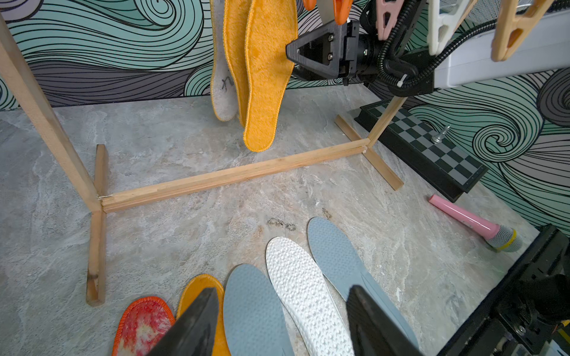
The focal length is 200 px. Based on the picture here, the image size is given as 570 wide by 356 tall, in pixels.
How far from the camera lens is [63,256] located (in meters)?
0.28

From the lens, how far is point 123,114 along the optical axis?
466mm

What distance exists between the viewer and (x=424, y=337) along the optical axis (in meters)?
0.31

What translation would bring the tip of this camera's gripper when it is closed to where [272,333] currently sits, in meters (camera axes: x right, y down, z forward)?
(-0.013, 0.146, 0.180)

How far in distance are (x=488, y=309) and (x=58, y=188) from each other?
78.4 cm

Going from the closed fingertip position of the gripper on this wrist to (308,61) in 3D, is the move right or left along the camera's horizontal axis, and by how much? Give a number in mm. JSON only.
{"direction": "right", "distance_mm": 38}

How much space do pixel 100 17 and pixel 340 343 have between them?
0.71 m

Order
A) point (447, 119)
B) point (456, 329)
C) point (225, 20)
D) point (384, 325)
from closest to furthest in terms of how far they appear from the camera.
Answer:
point (384, 325)
point (225, 20)
point (456, 329)
point (447, 119)

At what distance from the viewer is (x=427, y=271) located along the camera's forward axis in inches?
15.09

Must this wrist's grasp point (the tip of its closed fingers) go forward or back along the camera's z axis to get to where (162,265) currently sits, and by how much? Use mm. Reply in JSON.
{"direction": "forward", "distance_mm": 203}

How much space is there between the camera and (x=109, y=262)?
11.27 inches

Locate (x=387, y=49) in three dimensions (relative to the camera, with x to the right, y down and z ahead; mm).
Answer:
(168, -195, 314)

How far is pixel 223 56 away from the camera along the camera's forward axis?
318mm

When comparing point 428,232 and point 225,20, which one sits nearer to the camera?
point 225,20

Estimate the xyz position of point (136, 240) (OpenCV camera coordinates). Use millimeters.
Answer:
(-227, 87, 311)

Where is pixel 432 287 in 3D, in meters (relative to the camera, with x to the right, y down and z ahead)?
(0.278, 0.183, 0.366)

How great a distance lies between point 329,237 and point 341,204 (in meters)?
0.09

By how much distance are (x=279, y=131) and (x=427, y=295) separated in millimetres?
459

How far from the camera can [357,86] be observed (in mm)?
840

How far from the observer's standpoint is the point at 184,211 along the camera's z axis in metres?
0.36

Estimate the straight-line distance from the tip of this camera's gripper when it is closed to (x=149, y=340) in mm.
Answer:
255

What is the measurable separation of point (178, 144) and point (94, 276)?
0.27 m

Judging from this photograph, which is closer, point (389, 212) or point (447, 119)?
point (389, 212)

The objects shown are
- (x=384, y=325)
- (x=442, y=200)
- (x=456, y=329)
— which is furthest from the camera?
(x=442, y=200)

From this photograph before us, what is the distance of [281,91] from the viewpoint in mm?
332

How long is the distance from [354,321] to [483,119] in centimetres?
83.3

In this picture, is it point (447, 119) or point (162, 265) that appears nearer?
point (162, 265)
